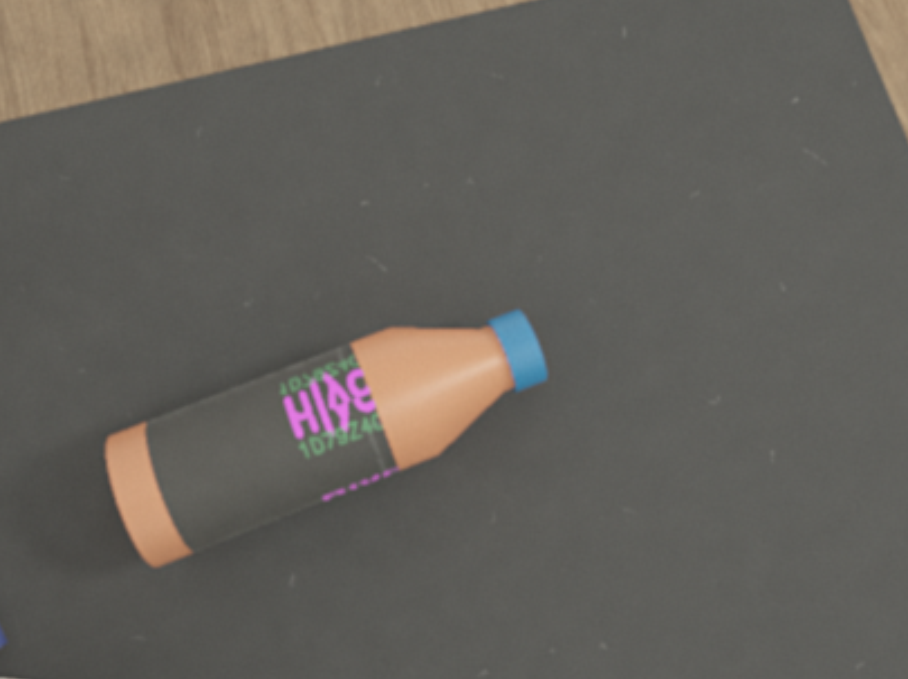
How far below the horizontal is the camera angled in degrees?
77
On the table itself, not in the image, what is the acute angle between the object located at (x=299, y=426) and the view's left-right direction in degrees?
22
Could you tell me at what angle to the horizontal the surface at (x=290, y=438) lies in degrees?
9
